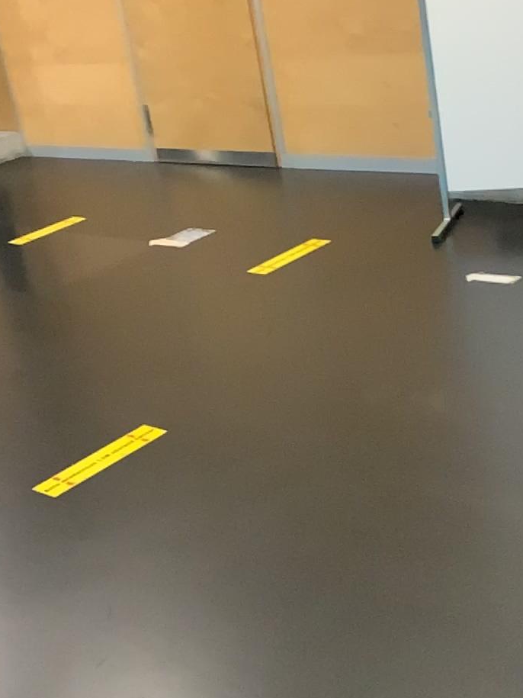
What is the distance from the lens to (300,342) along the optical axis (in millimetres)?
3882

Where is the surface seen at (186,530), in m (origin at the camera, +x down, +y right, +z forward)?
(0.43, -0.18, 2.89)

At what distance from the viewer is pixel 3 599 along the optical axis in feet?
8.98

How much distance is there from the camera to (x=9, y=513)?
3.13 meters

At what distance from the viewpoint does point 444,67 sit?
4510 millimetres

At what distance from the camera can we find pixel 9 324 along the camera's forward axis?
14.9 ft

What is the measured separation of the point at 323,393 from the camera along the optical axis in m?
3.48

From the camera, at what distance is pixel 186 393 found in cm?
365

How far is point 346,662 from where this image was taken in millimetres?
2300

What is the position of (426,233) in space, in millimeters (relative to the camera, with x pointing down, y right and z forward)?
(-458, 653, 4764)

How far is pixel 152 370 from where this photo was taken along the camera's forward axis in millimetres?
3869
